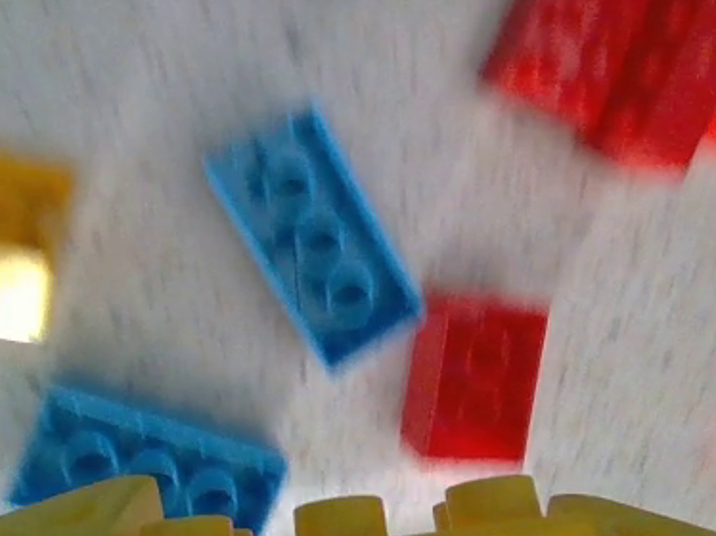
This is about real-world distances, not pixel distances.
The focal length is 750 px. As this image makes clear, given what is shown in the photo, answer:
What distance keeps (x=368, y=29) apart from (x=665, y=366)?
14.9 cm

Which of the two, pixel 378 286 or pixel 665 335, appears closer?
pixel 378 286

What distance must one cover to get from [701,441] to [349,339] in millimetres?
145

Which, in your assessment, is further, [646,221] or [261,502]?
[646,221]

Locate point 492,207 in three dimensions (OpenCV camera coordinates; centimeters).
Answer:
(4.1, -1.8, 22.7)

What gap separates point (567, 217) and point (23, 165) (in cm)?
15.7

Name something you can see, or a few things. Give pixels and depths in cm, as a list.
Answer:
- yellow lego (341, 521): 7.8 cm

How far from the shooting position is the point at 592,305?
9.50 inches

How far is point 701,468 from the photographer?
26.3 cm

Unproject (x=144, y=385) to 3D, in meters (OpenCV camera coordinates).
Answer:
(-0.059, 0.032, 0.204)

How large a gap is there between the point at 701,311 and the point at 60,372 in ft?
0.671

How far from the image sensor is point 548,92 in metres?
0.205

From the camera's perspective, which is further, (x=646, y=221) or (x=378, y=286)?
(x=646, y=221)

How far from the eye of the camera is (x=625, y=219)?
240 millimetres

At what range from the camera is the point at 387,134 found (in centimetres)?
21.4

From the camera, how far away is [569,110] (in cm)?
20.8

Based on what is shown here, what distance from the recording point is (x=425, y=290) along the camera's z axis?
224mm

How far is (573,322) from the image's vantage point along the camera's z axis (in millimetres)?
240
